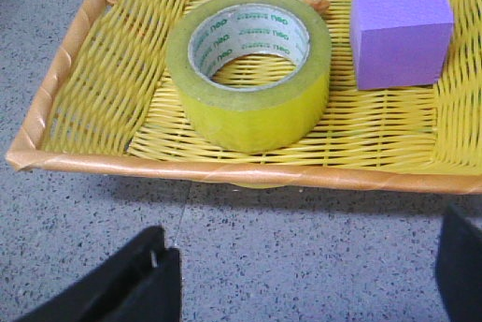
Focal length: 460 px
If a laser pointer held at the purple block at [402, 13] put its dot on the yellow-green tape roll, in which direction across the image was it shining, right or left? left
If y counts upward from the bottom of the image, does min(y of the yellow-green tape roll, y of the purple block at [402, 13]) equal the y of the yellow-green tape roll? yes
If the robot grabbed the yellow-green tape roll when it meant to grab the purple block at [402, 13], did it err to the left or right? left
